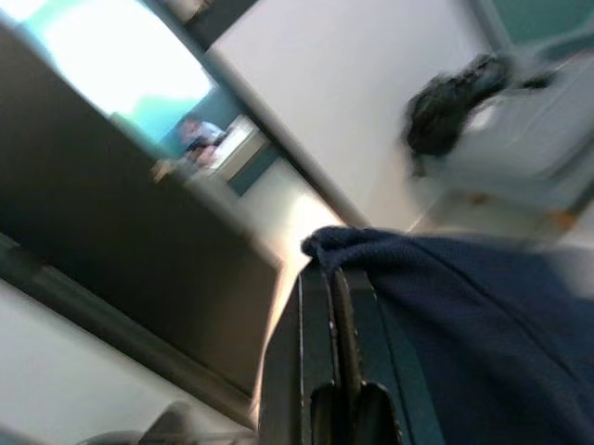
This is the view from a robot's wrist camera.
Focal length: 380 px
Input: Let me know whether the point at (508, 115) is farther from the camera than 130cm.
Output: Nope.
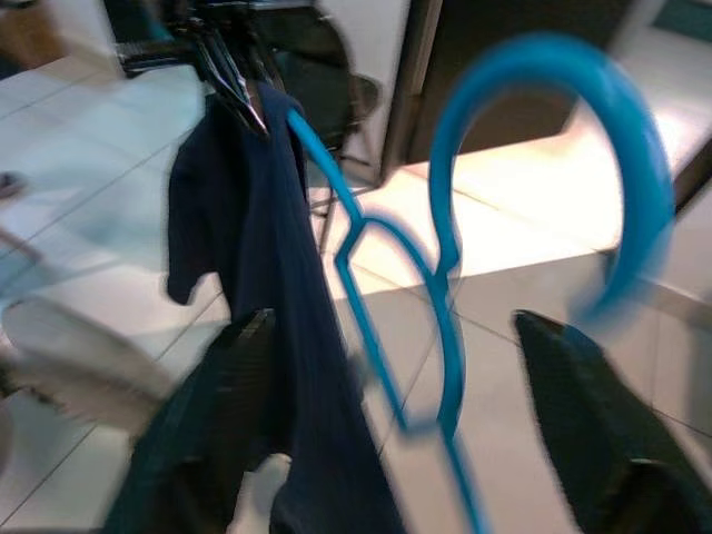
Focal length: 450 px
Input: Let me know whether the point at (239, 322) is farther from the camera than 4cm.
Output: Yep.
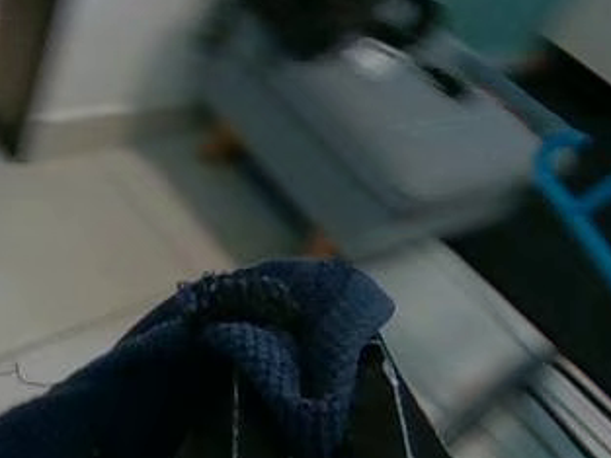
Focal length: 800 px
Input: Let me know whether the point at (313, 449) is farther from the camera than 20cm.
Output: Nope.
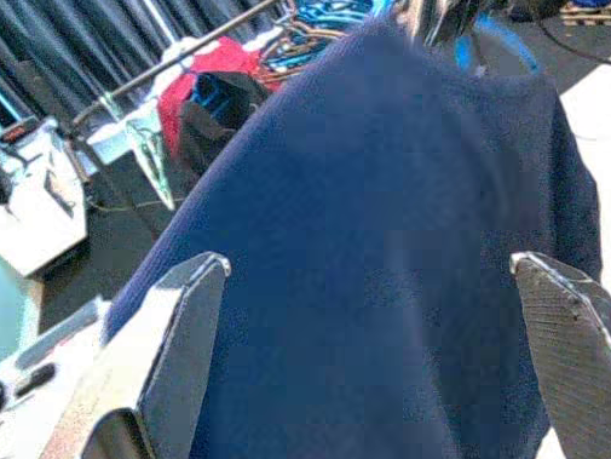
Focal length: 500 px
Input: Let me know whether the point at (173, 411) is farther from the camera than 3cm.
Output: Yep.
